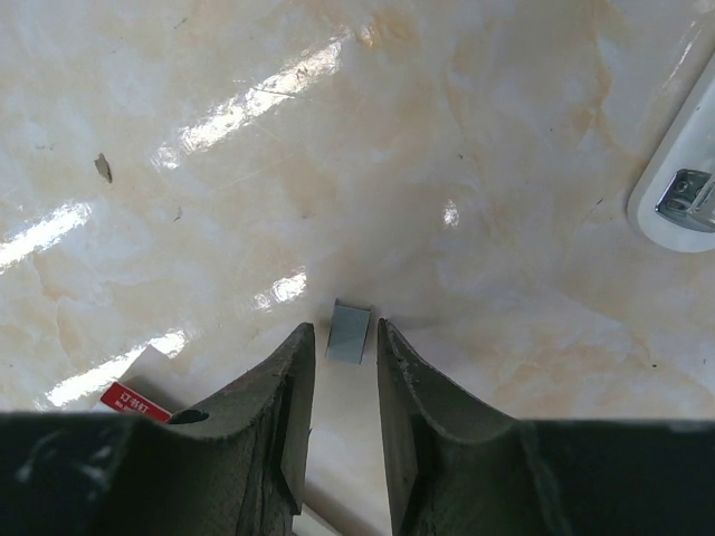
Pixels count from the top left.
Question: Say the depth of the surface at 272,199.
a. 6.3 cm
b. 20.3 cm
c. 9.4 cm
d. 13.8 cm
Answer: d. 13.8 cm

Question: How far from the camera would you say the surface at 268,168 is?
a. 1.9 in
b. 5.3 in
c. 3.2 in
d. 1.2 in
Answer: b. 5.3 in

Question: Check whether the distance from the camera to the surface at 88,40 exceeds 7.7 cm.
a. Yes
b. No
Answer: a. Yes

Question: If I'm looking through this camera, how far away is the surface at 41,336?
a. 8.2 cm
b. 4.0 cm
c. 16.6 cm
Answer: c. 16.6 cm

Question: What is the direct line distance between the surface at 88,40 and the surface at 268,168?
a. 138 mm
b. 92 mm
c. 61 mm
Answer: c. 61 mm

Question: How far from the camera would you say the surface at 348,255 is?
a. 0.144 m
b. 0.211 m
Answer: a. 0.144 m

